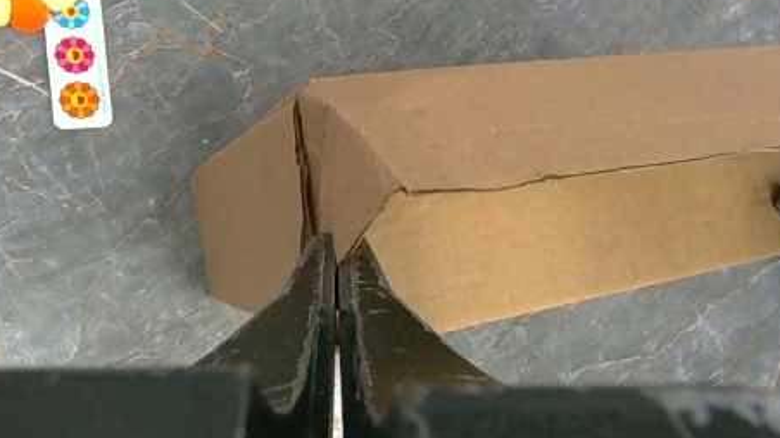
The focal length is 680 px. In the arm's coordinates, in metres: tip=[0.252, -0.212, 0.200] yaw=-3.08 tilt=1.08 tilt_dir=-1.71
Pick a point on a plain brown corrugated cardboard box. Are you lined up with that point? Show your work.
Plain brown corrugated cardboard box: pixel (396, 157)
Spot straight below the gripper: (231, 266)
Offset right in the image ≈ 0.004 m
Offset up in the image ≈ 0.017 m
Image right, in the arm's axes = (cos(yaw), sin(yaw)) = (cos(-3.08), sin(-3.08)) = (-0.998, -0.062)
Image up, in the arm's axes = (-sin(yaw), cos(yaw)) = (0.062, -0.998)
Move = offset right · image right + offset up · image up = 0.004 · (-0.998, -0.062) + 0.017 · (0.062, -0.998) = (-0.003, -0.017) m
New position = tip + move = (0.252, -0.212) + (-0.003, -0.017) = (0.249, -0.229) m
Length of the move = √((-0.003)² + (-0.017)²) = 0.017 m
Lined up (within 0.02 m)? 0.017 < 0.02, so yes
